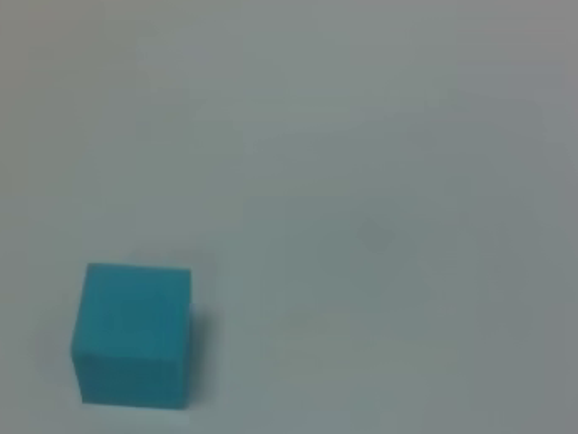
- From where the camera is, is the spot at [161, 304] the more distant one compared to the spot at [474, 233]?
- no
- What is the distance between the spot at [493, 275] and the spot at [474, 233], measured point to point? Use a full sentence.
- The spot at [474, 233] lies at a distance from the spot at [493, 275] of about 0.024 metres.
- please estimate depth for the spot at [409, 15]
Use a full sentence.
- The z-distance from the camera to the spot at [409, 15] is 0.553 metres.
- Distance of the spot at [493, 275] from the lens? Use a full sentence.
- The z-distance from the camera to the spot at [493, 275] is 0.441 metres.
- What's the front-to-back distance from the spot at [27, 384] to the spot at [496, 153], relative to the camera? Use a full sentence.
- The depth gap between the spot at [27, 384] and the farther spot at [496, 153] is 0.098 metres.
- From where this photo was taken, how far away is the spot at [297, 382]? Use a full sentence.
- Along the camera's viewing axis, the spot at [297, 382] is 0.399 metres out.
- How far is the spot at [297, 382] away from the spot at [496, 153]? Use a full sentence.
- The distance of the spot at [297, 382] from the spot at [496, 153] is about 0.162 metres.
- Roughly how far is the spot at [409, 15] from the spot at [27, 384] in the actual scene? Use a full sentence.
- The real-world distance between the spot at [409, 15] and the spot at [27, 384] is approximately 0.288 metres.
